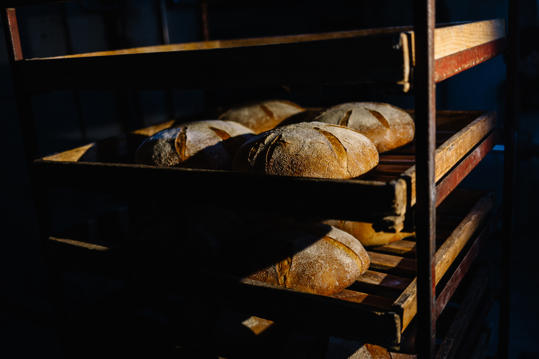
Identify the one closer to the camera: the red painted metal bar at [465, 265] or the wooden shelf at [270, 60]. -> wooden shelf
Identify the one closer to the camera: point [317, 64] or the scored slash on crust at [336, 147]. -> point [317, 64]
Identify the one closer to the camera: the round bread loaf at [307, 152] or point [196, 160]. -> round bread loaf at [307, 152]
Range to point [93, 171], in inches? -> 48
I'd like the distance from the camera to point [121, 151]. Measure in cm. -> 161
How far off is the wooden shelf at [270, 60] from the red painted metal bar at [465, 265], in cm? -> 60
